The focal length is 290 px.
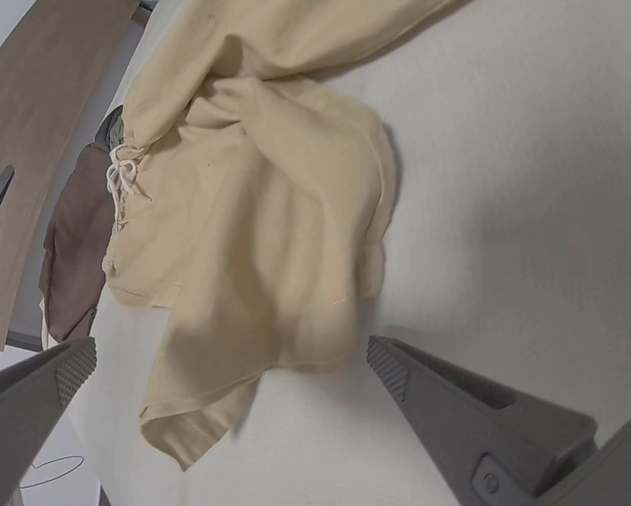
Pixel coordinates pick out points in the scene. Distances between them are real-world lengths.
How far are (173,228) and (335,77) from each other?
0.186 meters

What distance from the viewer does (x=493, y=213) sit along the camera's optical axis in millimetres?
104

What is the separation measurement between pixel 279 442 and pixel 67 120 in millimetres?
1097

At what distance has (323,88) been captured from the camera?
0.478 ft

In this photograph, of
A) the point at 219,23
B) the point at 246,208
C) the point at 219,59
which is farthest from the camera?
the point at 219,23

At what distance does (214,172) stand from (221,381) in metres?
0.150

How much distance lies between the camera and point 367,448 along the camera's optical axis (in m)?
0.113

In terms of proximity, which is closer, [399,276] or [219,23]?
[399,276]

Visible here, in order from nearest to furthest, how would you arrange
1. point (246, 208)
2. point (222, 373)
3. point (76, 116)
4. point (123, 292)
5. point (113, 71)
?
point (222, 373)
point (246, 208)
point (123, 292)
point (76, 116)
point (113, 71)

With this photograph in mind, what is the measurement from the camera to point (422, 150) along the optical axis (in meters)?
0.125

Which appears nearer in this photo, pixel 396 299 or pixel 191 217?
pixel 396 299

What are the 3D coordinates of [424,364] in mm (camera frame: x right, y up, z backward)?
(30, -30, -81)

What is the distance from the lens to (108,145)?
1.352 ft

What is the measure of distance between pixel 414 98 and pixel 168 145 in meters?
0.255

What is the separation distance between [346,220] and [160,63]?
259mm

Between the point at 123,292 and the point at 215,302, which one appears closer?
the point at 215,302

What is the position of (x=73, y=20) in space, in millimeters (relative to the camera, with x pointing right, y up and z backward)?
(-882, 875, -635)

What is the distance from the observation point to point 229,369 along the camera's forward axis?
0.123 m

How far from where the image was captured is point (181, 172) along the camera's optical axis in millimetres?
251

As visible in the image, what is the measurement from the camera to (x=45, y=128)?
61.9cm

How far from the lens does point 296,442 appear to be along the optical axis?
5.15 inches

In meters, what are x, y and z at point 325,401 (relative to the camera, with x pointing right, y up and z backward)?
(0.007, -0.065, -0.130)

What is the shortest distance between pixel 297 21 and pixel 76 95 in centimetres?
105.9
